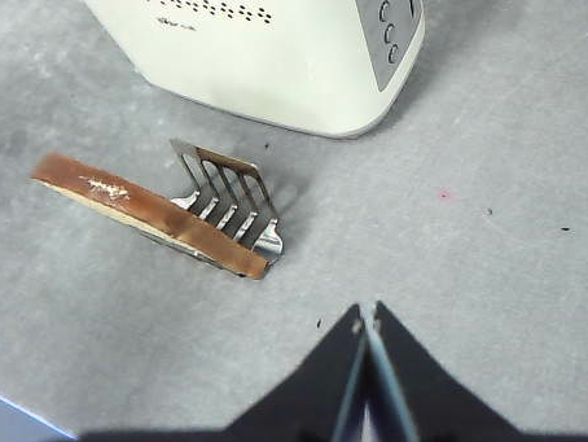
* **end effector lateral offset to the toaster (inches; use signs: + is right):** -2.2
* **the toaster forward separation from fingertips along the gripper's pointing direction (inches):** 10.1
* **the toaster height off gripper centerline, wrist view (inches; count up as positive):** 2.2
